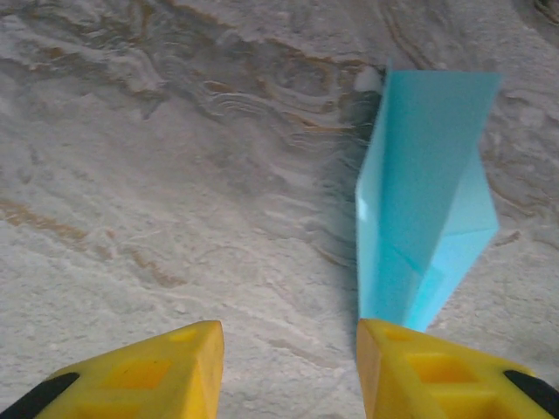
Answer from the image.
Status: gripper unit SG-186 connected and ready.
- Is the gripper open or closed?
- It is open.
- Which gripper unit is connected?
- The connected gripper unit is SG-186.
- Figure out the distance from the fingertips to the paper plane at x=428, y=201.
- 11.6 cm
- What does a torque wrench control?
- How tightly a fastener is turned
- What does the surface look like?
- Grey and brown, marble-patterned
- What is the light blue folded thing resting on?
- The light blue folded thing is on a marbled surface.
